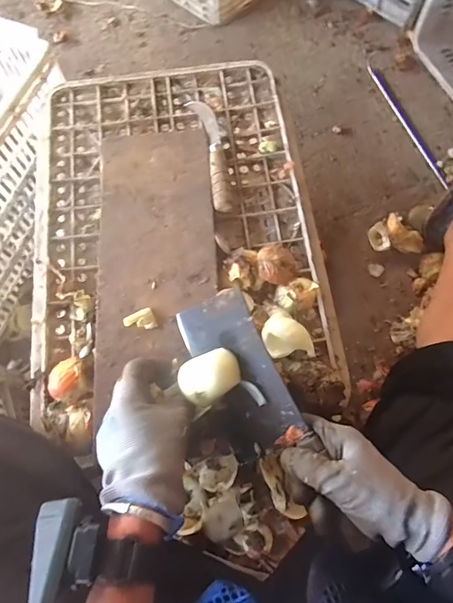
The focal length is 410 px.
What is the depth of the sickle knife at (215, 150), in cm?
52.5
